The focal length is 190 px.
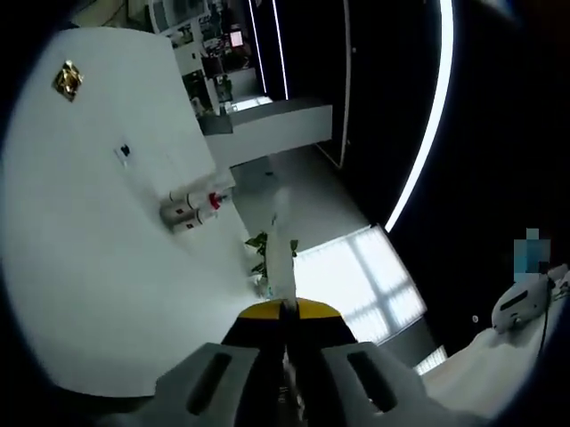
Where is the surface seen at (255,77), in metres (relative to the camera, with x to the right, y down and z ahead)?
(-1.116, -4.580, 5.044)

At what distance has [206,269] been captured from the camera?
51.4 cm

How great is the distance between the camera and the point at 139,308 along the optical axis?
186mm

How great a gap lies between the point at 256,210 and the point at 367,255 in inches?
78.32

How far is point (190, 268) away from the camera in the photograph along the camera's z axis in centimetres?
41.4

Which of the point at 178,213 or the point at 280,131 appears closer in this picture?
the point at 178,213

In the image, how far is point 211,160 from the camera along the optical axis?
108.1 cm

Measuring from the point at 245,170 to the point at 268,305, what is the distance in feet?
12.945

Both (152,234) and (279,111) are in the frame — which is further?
(279,111)

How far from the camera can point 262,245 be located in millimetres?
1228

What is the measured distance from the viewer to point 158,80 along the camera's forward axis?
1.316 ft

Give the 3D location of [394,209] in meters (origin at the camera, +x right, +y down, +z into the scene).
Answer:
(1.395, -0.059, 2.204)

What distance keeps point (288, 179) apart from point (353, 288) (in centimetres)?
229.9

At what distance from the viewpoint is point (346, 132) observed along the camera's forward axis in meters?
2.944

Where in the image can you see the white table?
[89,222]

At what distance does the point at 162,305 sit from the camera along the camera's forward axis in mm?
246

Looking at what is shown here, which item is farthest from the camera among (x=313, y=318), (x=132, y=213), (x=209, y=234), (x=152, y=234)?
(x=209, y=234)

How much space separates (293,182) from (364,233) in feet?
5.286
